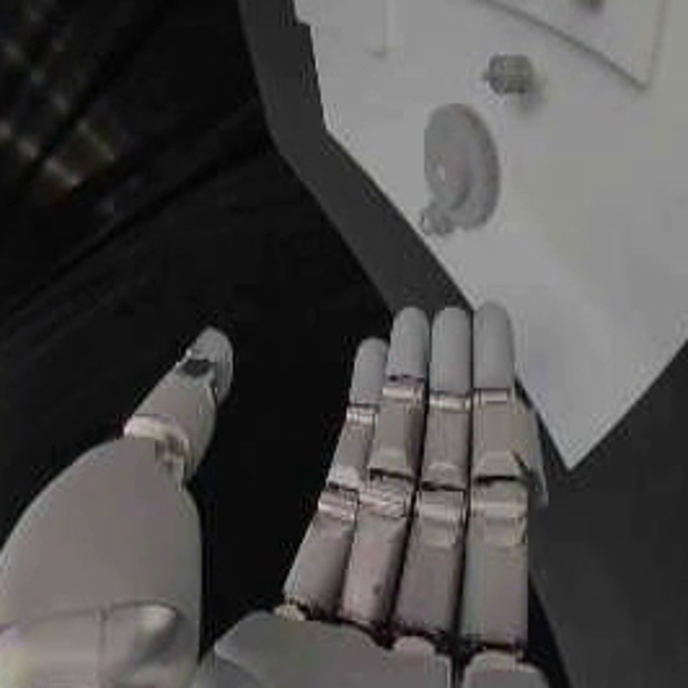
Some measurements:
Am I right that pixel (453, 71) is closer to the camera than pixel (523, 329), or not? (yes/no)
yes
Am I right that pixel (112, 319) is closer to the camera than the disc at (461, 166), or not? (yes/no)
no
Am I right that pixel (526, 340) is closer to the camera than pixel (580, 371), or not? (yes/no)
no
